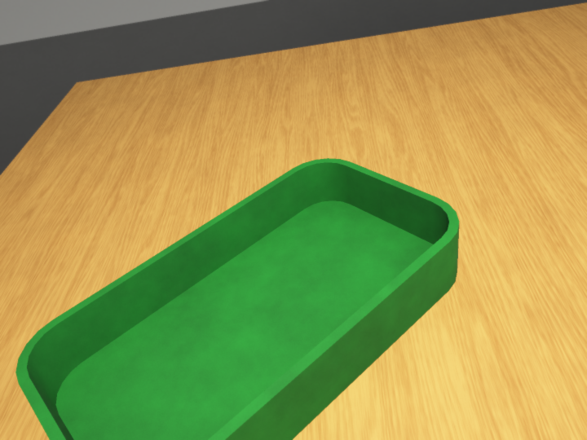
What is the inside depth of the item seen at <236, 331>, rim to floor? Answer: 2.1 inches.
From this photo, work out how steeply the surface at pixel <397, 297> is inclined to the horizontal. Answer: 90 deg.
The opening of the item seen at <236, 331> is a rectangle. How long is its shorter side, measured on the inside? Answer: 7.4 inches.
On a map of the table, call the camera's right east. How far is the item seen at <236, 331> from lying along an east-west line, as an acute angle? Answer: 42 deg.
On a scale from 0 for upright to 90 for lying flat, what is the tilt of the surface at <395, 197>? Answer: 0 deg.
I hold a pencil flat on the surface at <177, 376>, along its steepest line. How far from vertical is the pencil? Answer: 90 deg.
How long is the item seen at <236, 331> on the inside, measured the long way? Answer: 14.2 inches.
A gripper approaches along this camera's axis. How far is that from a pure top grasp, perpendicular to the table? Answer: 53 deg.
